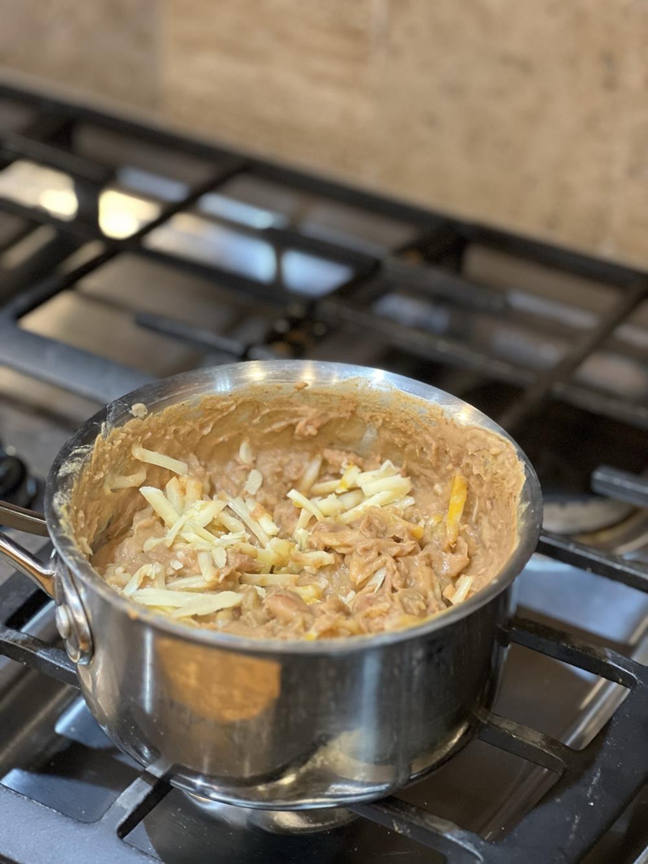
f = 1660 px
Tell me how far it is between the shredded cheese located at x=455, y=509 and the food in pot located at x=297, y=513. Report lengths in inches. A rough figure will do. Say it as you would aloud.
three inches
What's the span of the food in pot located at x=297, y=513 along its longest direction in inches? A rough figure will do. Say it as you would aloud.
seven inches
